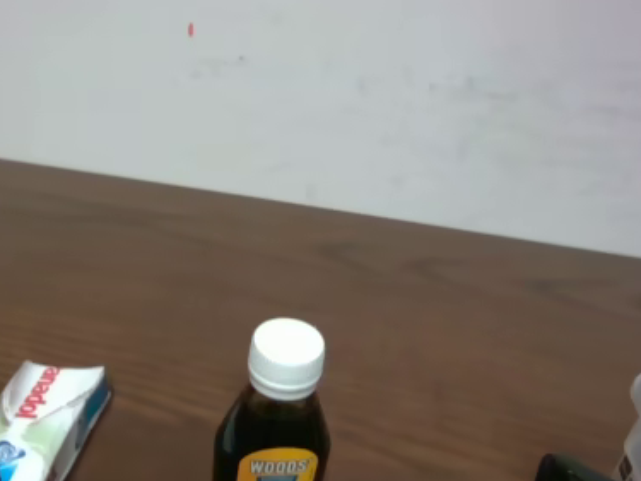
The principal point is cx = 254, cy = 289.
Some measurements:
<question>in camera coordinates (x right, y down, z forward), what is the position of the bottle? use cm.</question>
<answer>(0.6, 6.4, 23.1)</answer>
